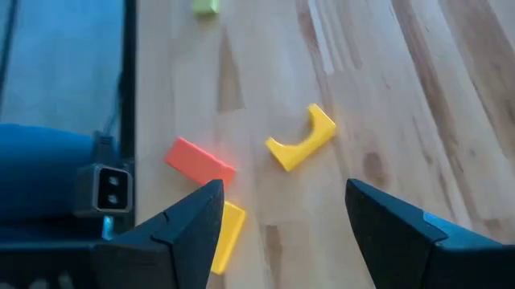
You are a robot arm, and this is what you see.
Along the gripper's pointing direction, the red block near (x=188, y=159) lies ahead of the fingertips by 13cm.
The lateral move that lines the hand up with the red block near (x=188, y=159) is 8cm left.
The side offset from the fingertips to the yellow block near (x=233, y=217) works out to 4cm left.
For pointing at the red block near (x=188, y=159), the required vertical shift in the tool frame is down.
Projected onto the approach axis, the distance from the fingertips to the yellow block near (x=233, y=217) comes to 11cm.
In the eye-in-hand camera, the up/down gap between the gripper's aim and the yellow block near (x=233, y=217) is 9cm down.
